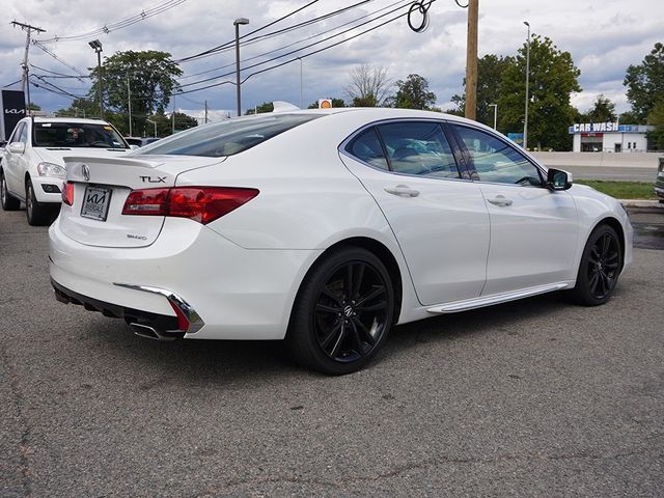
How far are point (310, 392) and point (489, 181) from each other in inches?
84.9

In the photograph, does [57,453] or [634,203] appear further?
[634,203]

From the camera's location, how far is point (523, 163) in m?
5.22

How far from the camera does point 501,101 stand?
7256cm

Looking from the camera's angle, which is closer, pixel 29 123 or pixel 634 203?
pixel 29 123

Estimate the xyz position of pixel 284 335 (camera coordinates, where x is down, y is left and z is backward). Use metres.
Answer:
(0.47, 0.26, -3.66)

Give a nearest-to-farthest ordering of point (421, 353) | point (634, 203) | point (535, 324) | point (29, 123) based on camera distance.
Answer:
point (421, 353) → point (535, 324) → point (29, 123) → point (634, 203)

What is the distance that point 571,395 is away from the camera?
3.63 metres

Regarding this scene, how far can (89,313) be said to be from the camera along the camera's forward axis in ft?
16.9

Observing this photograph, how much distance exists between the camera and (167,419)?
323cm

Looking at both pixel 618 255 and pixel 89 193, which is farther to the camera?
pixel 618 255

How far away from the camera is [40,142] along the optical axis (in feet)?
35.5

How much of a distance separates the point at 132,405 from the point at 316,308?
1.09 metres

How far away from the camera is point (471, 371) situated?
4.01 metres

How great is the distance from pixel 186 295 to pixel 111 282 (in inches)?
18.8

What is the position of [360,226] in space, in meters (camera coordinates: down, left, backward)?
(-0.13, -0.16, -3.85)

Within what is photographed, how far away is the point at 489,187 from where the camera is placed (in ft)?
15.6

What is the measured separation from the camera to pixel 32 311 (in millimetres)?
5227

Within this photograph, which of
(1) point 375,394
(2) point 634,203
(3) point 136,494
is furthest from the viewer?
(2) point 634,203

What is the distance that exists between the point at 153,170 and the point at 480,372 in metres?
2.21

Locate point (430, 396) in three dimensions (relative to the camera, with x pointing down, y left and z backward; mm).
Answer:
(792, -525, -3596)

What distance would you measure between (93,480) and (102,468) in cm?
10

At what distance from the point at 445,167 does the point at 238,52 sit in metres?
27.4
